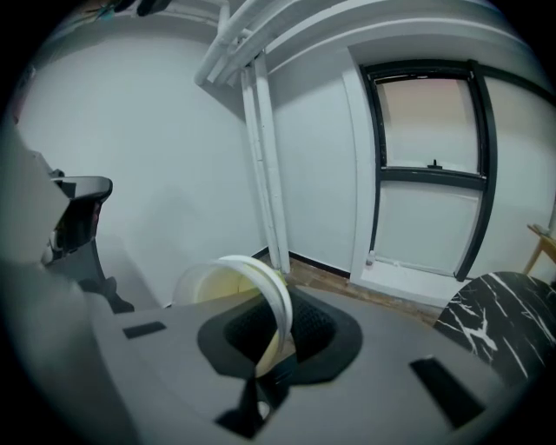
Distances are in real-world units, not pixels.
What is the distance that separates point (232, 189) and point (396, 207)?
146.6cm

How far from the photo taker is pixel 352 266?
965 millimetres

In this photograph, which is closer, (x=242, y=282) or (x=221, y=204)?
(x=242, y=282)

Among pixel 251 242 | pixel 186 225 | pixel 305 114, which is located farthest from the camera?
pixel 251 242

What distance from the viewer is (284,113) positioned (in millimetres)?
904

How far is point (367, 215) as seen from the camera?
77.6 centimetres

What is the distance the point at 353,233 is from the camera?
895 millimetres

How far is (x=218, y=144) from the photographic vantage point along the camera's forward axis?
3.420 feet

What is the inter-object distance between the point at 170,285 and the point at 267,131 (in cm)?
148.6

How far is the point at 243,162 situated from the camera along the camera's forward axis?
1.266m

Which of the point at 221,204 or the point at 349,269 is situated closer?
the point at 349,269

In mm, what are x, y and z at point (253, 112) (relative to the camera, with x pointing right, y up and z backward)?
(-230, 845, -849)

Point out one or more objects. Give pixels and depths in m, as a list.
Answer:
- cup (227, 290): 0.109 m

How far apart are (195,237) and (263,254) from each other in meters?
0.845

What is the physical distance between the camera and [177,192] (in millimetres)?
872

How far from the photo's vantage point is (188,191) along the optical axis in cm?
93.7

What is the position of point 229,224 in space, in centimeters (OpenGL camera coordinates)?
(-52.6, -4.9, -125.2)

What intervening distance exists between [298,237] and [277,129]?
1.036 meters
